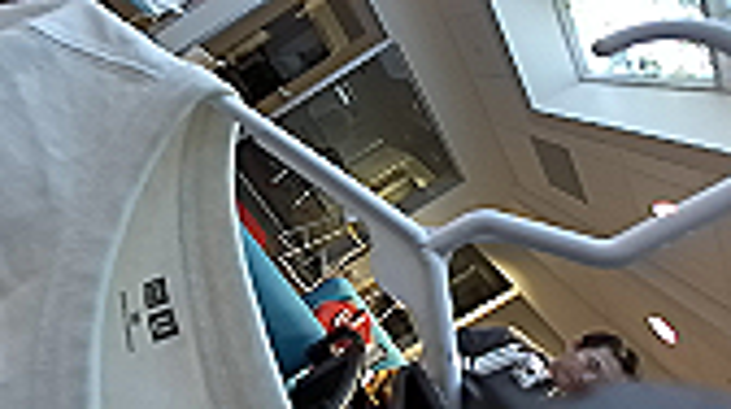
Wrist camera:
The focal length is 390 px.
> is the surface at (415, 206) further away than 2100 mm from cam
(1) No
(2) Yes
(2) Yes
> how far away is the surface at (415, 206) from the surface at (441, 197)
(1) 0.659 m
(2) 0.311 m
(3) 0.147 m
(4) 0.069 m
(2) 0.311 m
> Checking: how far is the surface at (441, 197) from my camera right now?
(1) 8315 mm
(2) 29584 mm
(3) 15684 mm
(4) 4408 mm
(4) 4408 mm
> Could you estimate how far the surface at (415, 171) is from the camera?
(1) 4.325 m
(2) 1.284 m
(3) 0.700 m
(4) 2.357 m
(1) 4.325 m
